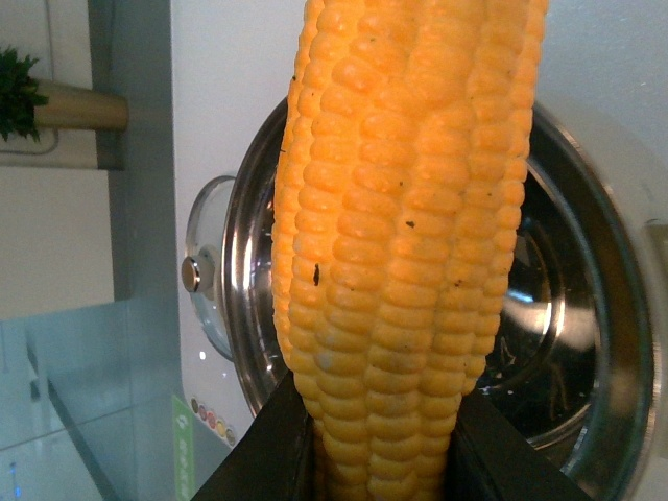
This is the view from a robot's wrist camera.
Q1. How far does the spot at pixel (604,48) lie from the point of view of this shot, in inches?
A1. 9.0 inches from the camera.

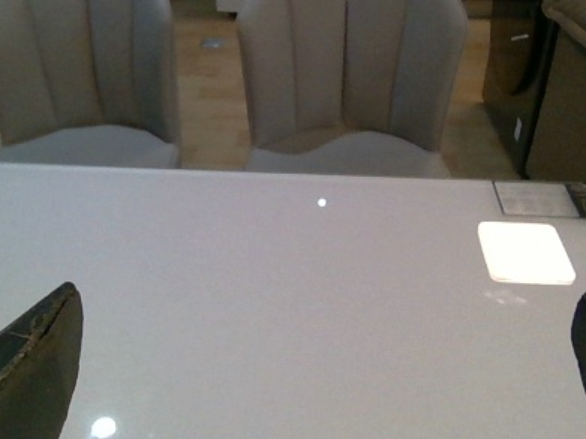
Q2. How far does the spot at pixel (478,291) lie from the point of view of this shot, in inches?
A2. 24.9 inches from the camera.

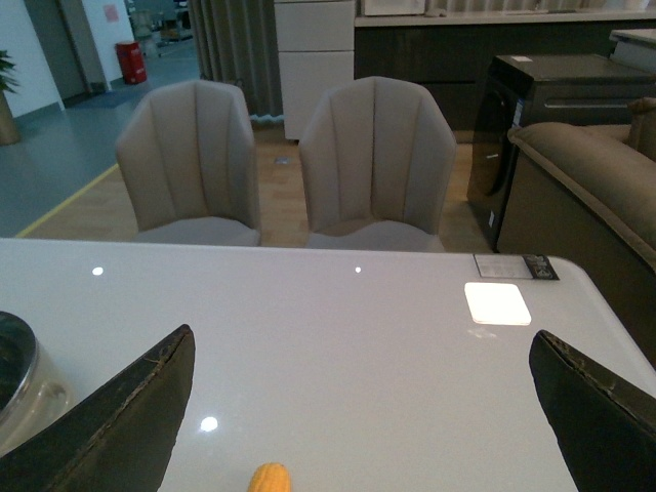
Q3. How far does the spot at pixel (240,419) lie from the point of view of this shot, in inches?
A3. 19.4 inches from the camera.

